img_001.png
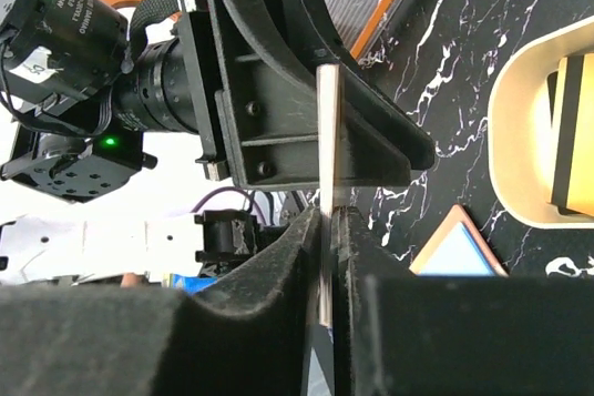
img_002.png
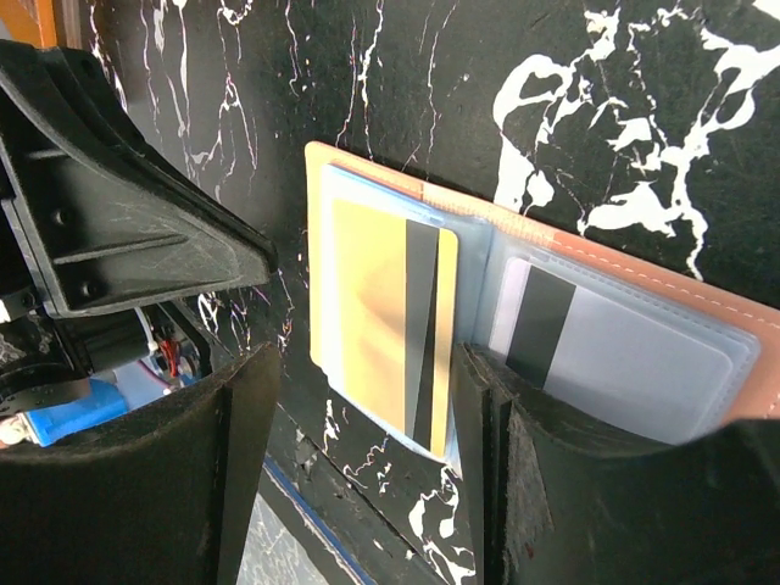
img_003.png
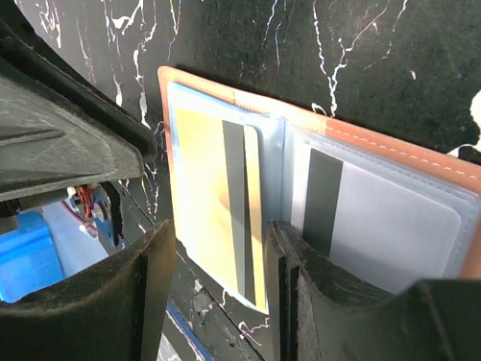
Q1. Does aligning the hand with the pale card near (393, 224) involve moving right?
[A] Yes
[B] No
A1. [A] Yes

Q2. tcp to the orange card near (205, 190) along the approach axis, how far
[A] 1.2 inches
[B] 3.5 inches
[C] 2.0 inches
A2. [A] 1.2 inches

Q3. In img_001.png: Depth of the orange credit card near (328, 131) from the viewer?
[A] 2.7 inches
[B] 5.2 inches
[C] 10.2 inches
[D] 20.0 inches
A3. [B] 5.2 inches

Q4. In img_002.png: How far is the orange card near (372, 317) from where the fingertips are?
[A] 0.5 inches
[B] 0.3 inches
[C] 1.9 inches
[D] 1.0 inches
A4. [D] 1.0 inches

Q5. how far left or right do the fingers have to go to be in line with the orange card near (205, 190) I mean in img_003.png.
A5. left 0.3 inches

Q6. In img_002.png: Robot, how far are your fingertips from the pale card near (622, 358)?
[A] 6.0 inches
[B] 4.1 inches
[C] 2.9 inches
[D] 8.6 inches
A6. [C] 2.9 inches

